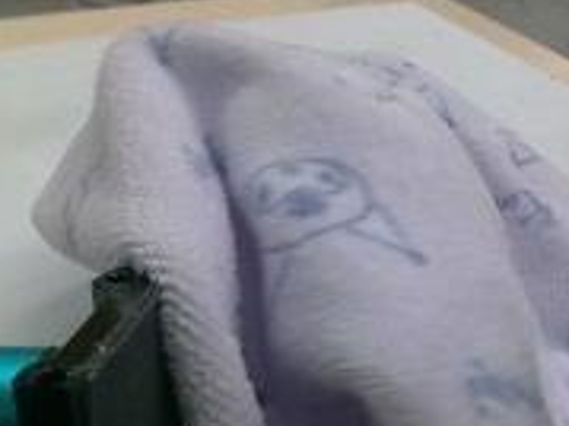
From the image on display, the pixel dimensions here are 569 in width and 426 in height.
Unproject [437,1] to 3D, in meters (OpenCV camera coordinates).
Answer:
(0.124, -0.170, 0.565)

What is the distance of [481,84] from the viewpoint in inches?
16.19

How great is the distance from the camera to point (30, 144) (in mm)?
276

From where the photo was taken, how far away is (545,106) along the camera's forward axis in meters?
0.404

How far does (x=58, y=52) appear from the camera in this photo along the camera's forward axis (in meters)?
0.341

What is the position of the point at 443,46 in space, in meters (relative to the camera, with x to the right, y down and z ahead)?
(0.104, -0.108, 0.451)

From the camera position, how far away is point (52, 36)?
14.40 inches

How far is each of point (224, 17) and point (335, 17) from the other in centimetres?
7.5

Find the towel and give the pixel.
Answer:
[360, 284]

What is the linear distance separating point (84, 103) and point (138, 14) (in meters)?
0.127

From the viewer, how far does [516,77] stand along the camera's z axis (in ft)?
1.417

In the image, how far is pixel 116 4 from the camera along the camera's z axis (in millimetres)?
2032

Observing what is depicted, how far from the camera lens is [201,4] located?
44.3 cm
